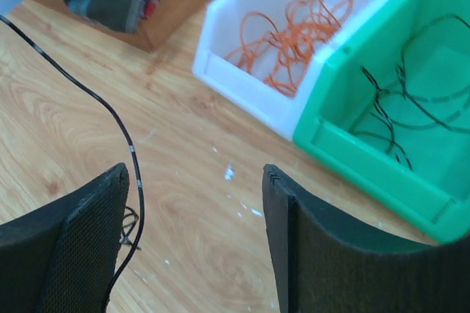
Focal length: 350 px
Query: Figure out the distance from the fingertips to the glossy plastic green bin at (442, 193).
Result: around 15.5 centimeters
